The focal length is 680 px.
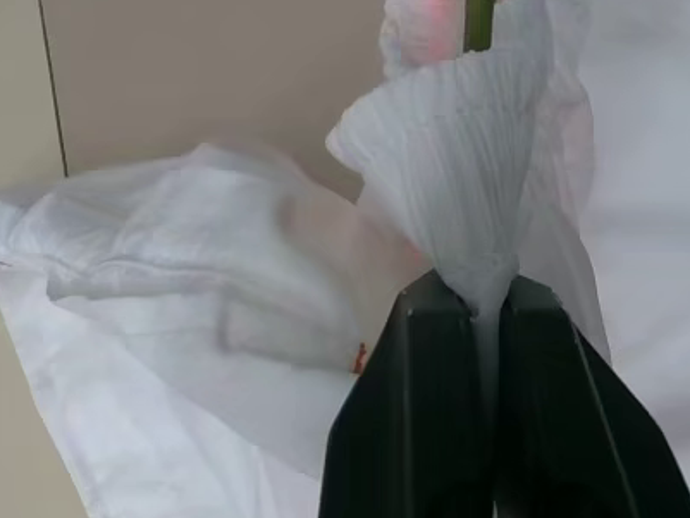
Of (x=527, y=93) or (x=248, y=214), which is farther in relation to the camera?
(x=248, y=214)

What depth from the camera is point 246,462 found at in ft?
0.78

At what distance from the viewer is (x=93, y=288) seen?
9.74 inches

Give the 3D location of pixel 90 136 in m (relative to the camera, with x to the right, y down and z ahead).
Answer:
(-0.109, -0.053, 0.301)

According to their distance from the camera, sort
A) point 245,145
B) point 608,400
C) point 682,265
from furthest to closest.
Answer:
point 245,145, point 682,265, point 608,400

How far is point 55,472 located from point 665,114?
27.2 centimetres

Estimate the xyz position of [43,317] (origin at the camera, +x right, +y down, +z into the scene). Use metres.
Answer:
(-0.117, 0.023, 0.275)

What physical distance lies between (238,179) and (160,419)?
0.09m

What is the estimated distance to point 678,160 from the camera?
211 mm

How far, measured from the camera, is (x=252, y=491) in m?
0.24

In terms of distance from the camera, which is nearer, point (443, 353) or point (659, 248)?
point (443, 353)

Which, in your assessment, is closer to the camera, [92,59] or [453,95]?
[453,95]

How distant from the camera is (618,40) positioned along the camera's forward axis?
22.3 centimetres

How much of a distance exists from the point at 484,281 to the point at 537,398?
1.6 centimetres

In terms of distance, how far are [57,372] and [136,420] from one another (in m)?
0.04

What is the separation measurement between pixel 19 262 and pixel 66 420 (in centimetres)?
6.3

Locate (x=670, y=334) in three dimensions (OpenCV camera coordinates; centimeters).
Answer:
(10.2, 2.4, 20.5)

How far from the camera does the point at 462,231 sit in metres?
0.08

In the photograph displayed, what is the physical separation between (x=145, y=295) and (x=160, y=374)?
0.091 ft

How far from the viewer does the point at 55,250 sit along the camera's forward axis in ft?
0.83

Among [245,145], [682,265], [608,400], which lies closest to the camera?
[608,400]

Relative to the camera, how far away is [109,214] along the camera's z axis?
255 millimetres

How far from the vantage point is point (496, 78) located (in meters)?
0.08
